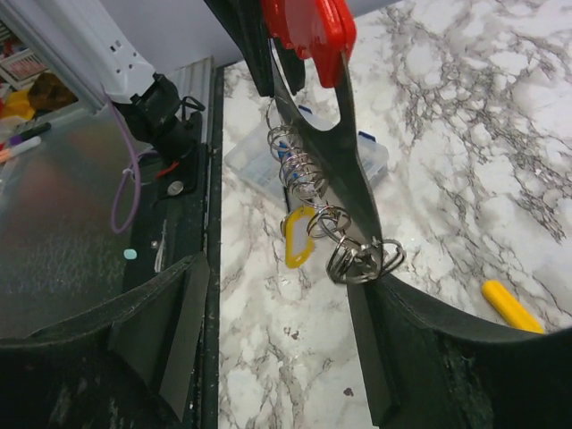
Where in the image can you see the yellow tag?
(299,237)

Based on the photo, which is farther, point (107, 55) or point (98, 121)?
point (98, 121)

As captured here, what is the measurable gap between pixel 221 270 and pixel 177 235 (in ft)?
0.349

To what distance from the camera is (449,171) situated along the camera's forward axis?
43.1 centimetres

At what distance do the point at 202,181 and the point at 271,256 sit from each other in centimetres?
19.7

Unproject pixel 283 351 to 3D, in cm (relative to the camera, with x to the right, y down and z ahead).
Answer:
(-0.5, 14.5, 37.7)

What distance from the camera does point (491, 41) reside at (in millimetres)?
531

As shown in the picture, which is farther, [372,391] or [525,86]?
[525,86]

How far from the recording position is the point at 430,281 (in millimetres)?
367

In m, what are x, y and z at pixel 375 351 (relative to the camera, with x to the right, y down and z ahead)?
(0.026, 0.040, 0.102)

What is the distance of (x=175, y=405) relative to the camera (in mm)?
108

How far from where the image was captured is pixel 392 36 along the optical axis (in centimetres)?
61.5

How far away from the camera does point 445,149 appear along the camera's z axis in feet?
1.476

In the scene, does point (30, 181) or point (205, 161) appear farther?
point (30, 181)

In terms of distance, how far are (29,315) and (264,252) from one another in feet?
1.271

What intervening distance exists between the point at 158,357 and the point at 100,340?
3.2 centimetres

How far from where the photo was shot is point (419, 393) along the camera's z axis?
0.069 metres

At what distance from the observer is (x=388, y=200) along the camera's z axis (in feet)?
1.432
